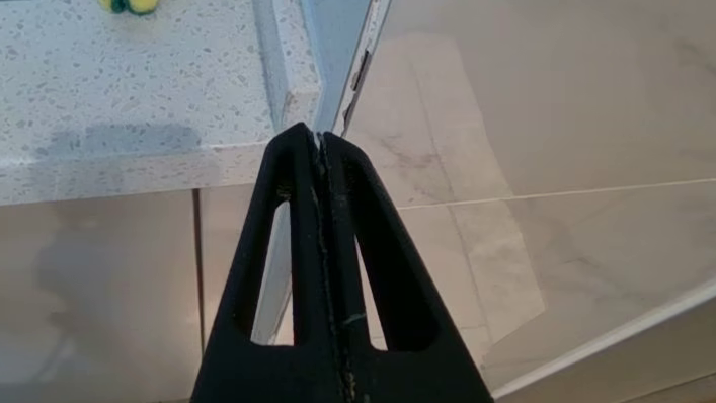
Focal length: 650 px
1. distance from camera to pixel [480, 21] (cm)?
about 20 centimeters
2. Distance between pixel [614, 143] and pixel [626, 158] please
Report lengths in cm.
about 2 centimeters
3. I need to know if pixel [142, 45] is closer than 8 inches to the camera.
no
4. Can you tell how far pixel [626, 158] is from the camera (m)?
about 0.29 meters
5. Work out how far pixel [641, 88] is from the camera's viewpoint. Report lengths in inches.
about 10 inches
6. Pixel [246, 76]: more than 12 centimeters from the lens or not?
yes
